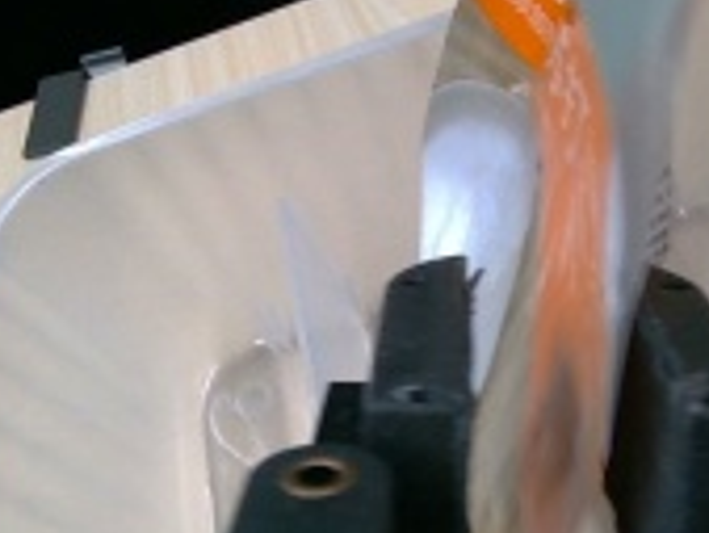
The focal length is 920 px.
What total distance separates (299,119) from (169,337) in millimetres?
82

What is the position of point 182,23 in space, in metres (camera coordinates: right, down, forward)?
(-0.169, -0.242, 0.926)

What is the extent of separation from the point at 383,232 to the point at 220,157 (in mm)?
55

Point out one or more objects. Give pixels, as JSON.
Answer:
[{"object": "orange-and-white packet", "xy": [560, 140]}, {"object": "clear plastic bin", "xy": [123, 283]}]

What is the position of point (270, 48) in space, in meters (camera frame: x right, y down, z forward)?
(-0.033, -0.089, 0.376)

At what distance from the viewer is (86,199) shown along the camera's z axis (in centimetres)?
23.0

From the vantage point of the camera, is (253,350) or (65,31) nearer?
(253,350)

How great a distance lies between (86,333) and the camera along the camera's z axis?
23.9cm

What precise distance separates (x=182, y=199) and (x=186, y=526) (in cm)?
9.2

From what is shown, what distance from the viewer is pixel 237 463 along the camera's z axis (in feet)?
0.89

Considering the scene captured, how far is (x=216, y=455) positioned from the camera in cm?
27.6

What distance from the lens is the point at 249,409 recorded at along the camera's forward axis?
0.28 meters

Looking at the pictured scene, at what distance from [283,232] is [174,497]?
80 mm

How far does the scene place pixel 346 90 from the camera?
225mm

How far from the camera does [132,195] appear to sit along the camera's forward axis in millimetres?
235

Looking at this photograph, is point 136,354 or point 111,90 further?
point 111,90

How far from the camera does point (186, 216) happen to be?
24.6 cm

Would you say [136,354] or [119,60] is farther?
[119,60]
